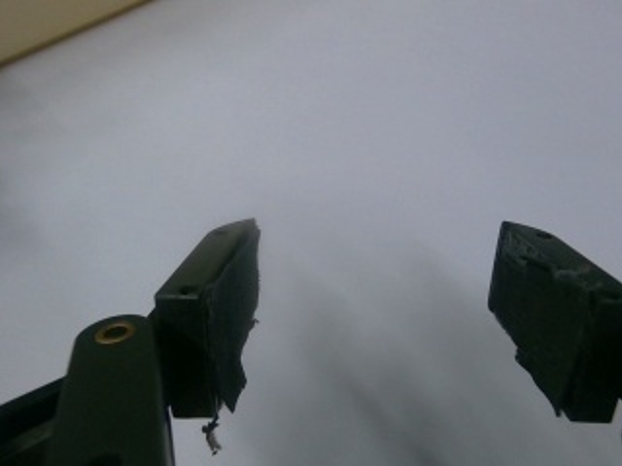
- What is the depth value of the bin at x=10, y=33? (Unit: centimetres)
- 28.4 cm
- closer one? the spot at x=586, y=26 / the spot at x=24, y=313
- the spot at x=24, y=313
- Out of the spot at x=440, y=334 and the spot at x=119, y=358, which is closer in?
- the spot at x=119, y=358
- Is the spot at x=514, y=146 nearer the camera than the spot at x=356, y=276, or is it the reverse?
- the spot at x=356, y=276
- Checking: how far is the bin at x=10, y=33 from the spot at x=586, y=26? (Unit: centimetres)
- 37.7 cm
